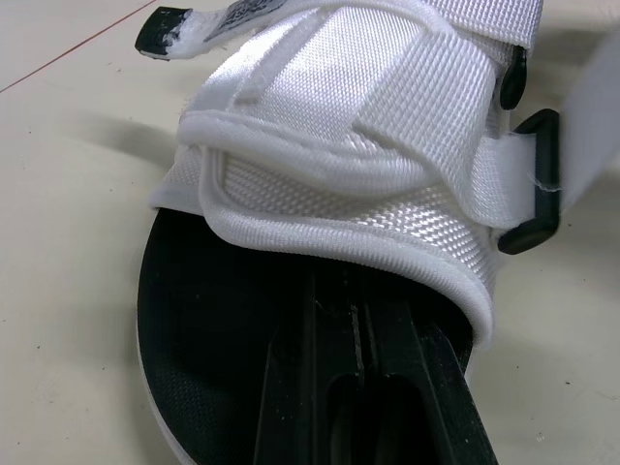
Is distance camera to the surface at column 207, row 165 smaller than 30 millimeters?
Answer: No.
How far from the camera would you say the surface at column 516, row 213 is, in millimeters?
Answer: About 75 millimeters.
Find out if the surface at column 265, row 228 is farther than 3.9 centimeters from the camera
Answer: Yes.
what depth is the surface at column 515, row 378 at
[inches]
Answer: About 3.6 inches.
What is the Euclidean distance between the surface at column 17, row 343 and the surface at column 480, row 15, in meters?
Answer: About 0.140 meters.
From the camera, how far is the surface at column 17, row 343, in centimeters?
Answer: About 10.1 centimeters.
